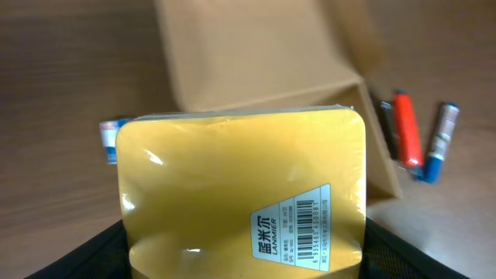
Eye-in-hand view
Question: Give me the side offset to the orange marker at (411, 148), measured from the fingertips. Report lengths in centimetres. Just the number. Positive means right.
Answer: 22.7

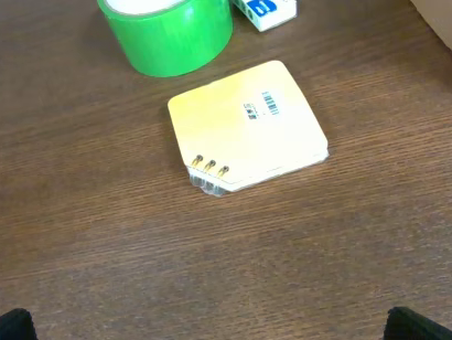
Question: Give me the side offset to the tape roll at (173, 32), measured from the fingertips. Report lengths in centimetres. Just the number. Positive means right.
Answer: -2.6

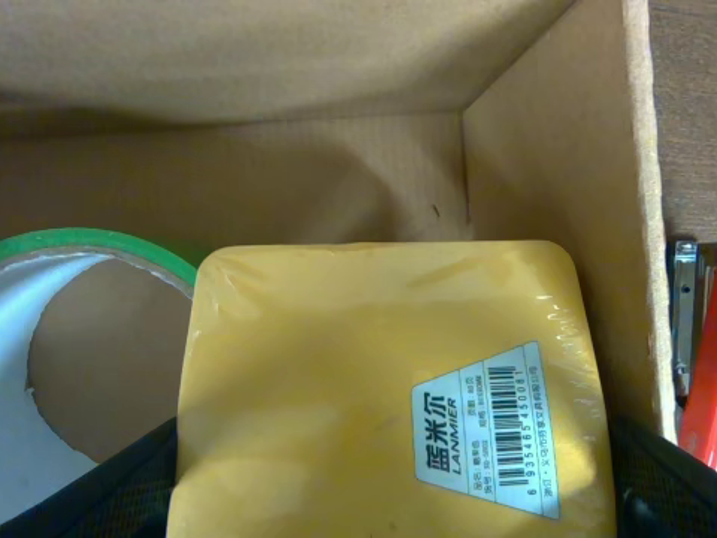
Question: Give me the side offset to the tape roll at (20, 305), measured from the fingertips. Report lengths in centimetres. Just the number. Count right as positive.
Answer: -11.3

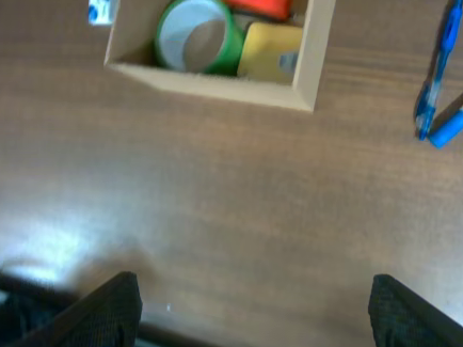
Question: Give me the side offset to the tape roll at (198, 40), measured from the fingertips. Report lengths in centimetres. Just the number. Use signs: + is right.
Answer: -7.1

